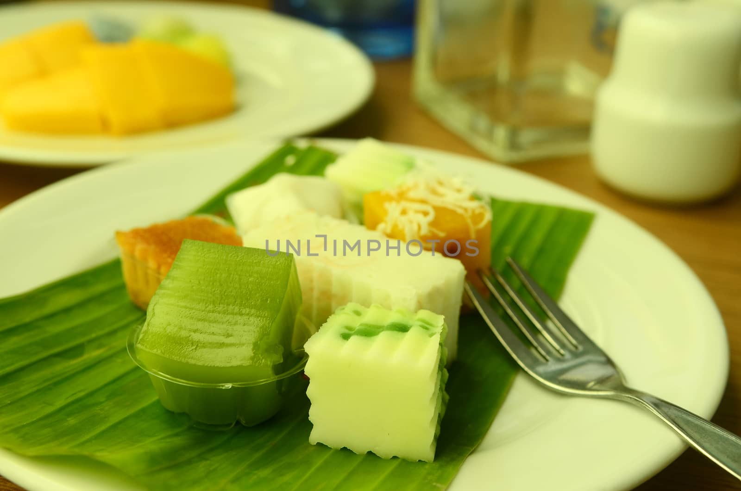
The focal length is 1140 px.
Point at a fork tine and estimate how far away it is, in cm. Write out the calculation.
Position in the image: (551, 308)
Endpoints: (507, 258), (588, 345)
Apparent span = sqrt((588 - 507)^2 + (345 - 258)^2) = 119 px
Physical span ≈ 3.0 cm
Distance = focal length * physical span / apparent span = 1140 * 3.0 / 119 = 28.7 cm
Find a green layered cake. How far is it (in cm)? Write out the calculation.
Position in the image: (222, 332)
Endpoints: (198, 420), (244, 248)
Apparent span = sqrt((244 - 198)^2 + (420 - 248)^2) = 178 px
Physical span ≈ 4.0 cm
Distance = focal length * physical span / apparent span = 1140 * 4.0 / 178 = 25.6 cm
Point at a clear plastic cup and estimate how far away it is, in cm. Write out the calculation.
Position in the image: (228, 392)
Endpoints: (158, 394), (300, 375)
Apparent span = sqrt((300 - 158)^2 + (394 - 375)^2) = 143 px
Physical span ≈ 3.2 cm
Distance = focal length * physical span / apparent span = 1140 * 3.2 / 143 = 25.5 cm
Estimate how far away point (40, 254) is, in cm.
30.8
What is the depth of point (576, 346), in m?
0.279
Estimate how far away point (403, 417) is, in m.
0.244
